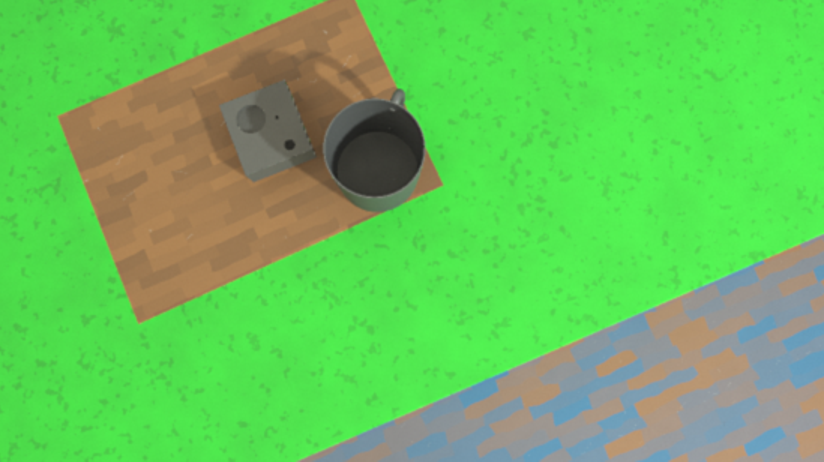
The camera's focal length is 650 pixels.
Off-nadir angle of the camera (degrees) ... 6°
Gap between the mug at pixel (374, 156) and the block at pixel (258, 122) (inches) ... 0.9 inches
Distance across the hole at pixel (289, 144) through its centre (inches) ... 0.5 inches
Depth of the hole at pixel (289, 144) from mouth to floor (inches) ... 0.6 inches
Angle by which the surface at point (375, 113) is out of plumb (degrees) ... 1°
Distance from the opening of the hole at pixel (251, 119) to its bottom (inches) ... 0.3 inches
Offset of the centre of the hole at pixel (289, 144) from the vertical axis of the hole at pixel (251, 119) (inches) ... 2.0 inches
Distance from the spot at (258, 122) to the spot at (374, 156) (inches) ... 5.1 inches
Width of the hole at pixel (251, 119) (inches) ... 1.3 inches
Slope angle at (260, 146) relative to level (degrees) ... 0°
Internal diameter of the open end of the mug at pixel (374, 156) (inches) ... 3.7 inches
